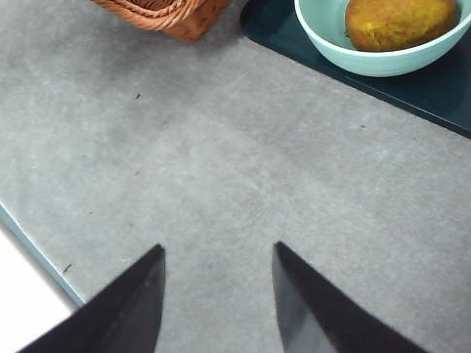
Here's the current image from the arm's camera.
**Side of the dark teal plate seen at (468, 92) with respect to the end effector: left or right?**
Right, judging by the image.

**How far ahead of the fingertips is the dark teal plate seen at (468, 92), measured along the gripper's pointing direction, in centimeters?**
18.7 cm.

